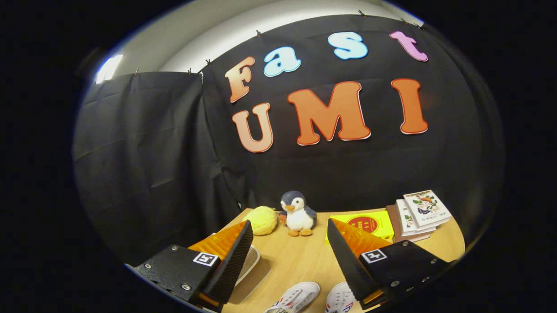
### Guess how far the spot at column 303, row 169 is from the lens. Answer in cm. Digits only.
78

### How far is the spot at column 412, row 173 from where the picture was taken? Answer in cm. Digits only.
48

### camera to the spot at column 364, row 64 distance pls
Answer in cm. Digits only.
46

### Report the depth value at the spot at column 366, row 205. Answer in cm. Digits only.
63

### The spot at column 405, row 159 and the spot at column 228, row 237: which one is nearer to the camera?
spot at column 228, row 237

